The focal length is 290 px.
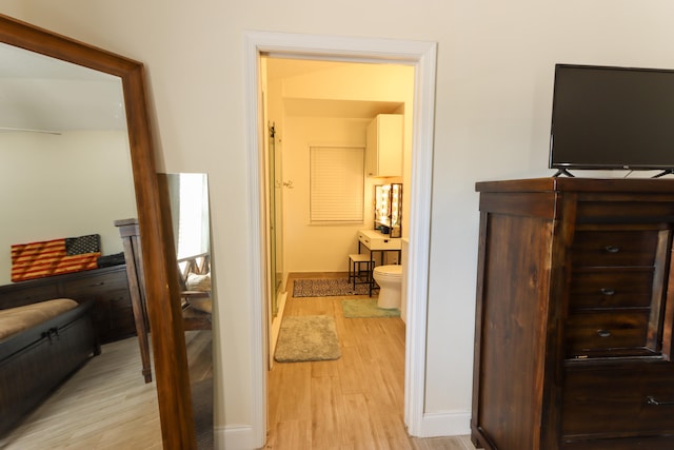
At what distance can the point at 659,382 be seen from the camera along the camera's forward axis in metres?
1.10

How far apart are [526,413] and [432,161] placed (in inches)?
44.3

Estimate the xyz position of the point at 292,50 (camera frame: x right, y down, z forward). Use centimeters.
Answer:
(-21, -80, 133)

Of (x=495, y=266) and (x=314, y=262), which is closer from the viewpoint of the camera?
(x=495, y=266)

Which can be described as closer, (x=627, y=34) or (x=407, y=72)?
(x=627, y=34)

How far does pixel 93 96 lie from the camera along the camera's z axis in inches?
45.8

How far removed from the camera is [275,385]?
204 cm

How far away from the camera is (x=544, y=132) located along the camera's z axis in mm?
1486

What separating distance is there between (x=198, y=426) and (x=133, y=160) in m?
1.26

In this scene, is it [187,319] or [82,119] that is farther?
[187,319]

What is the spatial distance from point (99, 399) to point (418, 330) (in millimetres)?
1429

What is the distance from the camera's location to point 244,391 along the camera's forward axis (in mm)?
1474

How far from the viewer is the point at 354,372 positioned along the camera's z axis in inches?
85.7

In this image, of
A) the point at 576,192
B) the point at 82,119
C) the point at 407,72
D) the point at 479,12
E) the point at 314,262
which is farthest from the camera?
the point at 314,262

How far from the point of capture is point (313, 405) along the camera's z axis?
184 cm

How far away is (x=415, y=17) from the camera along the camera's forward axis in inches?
53.6

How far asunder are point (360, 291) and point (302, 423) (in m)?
2.34

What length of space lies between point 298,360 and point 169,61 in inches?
84.1

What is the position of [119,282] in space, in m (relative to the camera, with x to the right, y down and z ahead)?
(-0.92, 0.24, 1.22)

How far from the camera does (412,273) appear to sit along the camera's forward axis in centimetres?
154

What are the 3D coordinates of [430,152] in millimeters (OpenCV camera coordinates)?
(462, -360, 1438)

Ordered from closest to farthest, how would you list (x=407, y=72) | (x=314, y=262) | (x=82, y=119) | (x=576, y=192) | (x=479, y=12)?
(x=576, y=192)
(x=82, y=119)
(x=479, y=12)
(x=407, y=72)
(x=314, y=262)

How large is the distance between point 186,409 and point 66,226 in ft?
3.13
